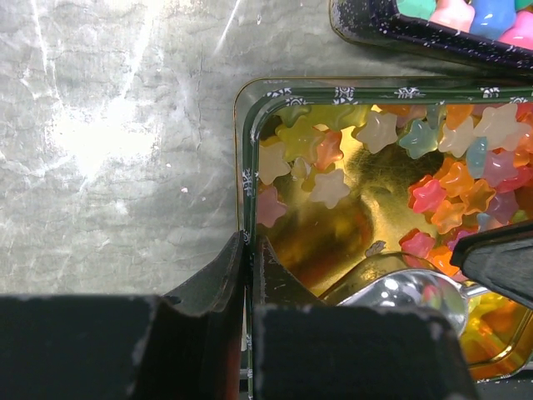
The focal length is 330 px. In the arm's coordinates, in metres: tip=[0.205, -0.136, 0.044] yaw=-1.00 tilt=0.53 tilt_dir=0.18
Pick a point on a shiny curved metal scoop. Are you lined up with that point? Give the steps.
Shiny curved metal scoop: pixel (422, 287)
Where the gripper would land: (242, 211)
Error right in the picture ≈ 0.074 m
Error up in the picture ≈ -0.019 m
Picture right, in the arm's axes = (cos(yaw), sin(yaw)) = (cos(-1.00), sin(-1.00)) = (0.540, -0.841)
Picture up, in the arm's axes = (-sin(yaw), cos(yaw)) = (0.841, 0.540)
Move = error right × picture right + error up × picture up = 0.074 × (0.540, -0.841) + (-0.019) × (0.841, 0.540) = (0.024, -0.072) m
Goal = tip + move = (0.205, -0.136) + (0.024, -0.072) = (0.229, -0.208) m
Distance to move = √(0.024² + (-0.072)²) = 0.076 m
Lined up (within 0.02 m)? 0.076 ≥ 0.02, so no
